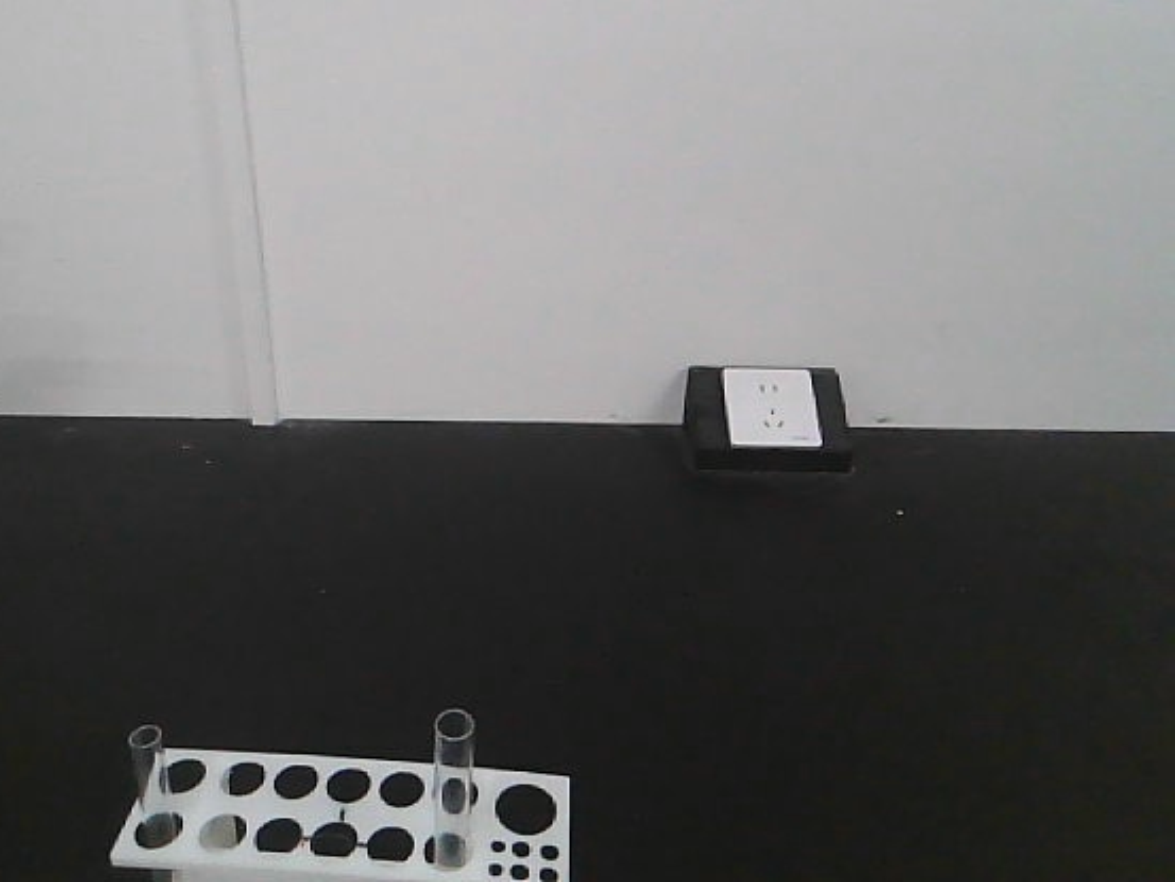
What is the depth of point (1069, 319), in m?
1.02
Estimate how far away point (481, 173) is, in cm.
98.1
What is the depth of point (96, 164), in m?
1.00
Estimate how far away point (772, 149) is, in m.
0.96
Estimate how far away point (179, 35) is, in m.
0.94
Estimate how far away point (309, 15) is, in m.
0.92
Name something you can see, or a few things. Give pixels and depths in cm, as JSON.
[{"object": "white socket black base", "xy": [785, 419], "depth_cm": 99.7}]
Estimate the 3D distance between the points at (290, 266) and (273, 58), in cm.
19.7
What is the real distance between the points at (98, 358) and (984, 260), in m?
0.89
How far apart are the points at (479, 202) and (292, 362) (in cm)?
25.5
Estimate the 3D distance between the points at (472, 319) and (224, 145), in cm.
28.8
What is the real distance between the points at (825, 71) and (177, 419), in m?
0.72
